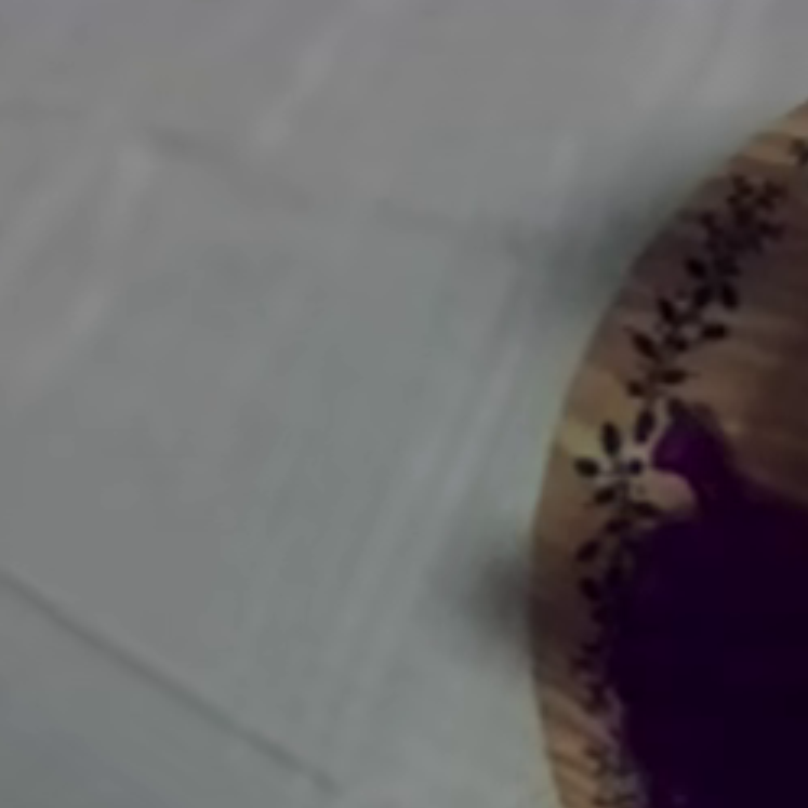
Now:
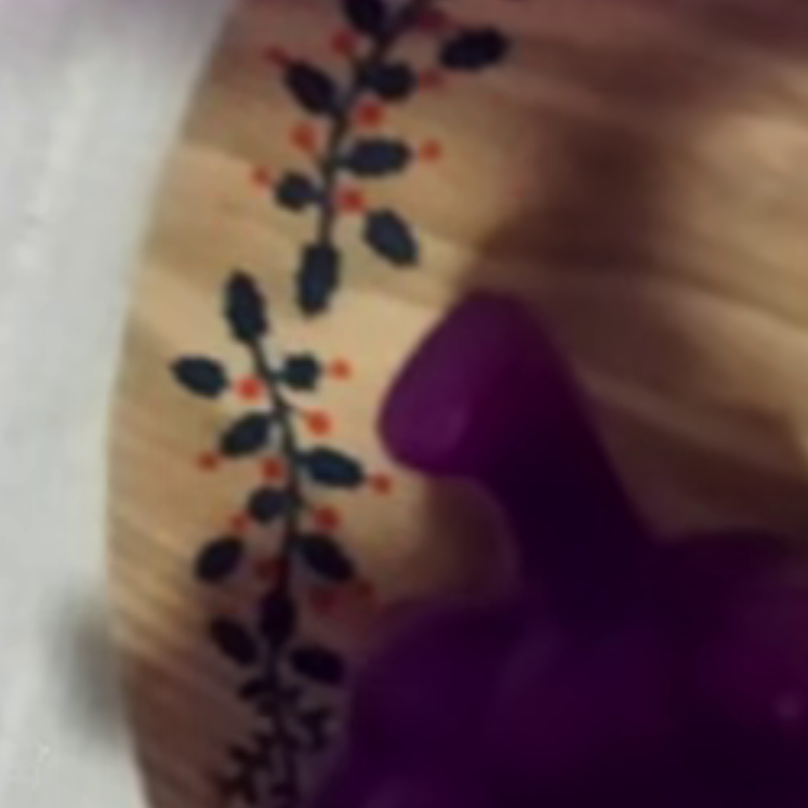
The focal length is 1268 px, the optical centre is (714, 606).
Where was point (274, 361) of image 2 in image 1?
[623, 461]
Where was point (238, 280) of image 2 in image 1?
[607, 425]
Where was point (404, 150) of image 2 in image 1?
[684, 374]
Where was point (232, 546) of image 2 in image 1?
[595, 545]
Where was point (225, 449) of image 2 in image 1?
[596, 500]
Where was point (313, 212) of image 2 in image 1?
[643, 398]
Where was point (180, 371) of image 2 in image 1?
[577, 465]
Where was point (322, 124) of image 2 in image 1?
[649, 361]
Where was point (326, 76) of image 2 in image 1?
[650, 340]
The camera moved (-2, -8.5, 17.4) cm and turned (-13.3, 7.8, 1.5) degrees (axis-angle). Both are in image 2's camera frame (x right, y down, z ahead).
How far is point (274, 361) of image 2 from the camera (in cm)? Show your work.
Match in image 1: (623, 461)
Lens distortion: too large to triangulate
Depth by eye ≈ 13.9 cm
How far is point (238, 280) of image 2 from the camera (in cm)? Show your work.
Match in image 1: (607, 425)
Lens distortion: too large to triangulate
Depth by eye ≈ 13.6 cm
